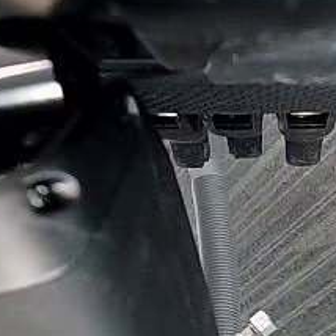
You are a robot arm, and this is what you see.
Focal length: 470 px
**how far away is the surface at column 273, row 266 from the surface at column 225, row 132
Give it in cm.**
Roughly 68 cm

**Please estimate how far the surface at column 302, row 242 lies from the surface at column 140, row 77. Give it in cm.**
Roughly 69 cm

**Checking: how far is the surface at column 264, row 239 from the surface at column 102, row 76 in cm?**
Roughly 71 cm

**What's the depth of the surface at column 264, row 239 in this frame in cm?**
Roughly 75 cm

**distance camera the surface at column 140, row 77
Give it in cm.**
Roughly 7 cm

